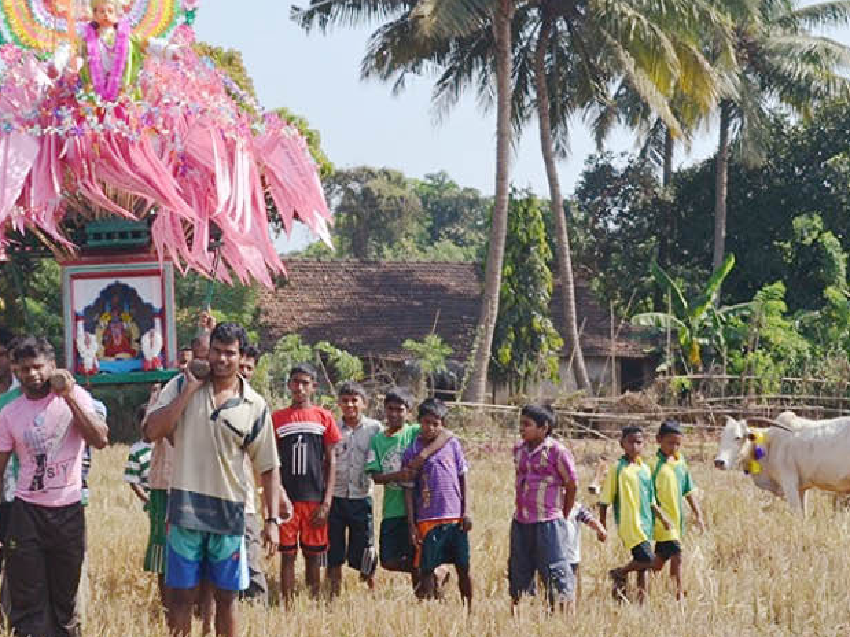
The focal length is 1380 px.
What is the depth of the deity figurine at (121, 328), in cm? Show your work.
Opposite edges: (120, 304), (120, 359)
True size ≈ 32.7 cm
Apparent size = 359 − 304 = 55 px
Distance = focal length × true size / apparent size = 1380 × 32.7 / 55 = 820.5 cm
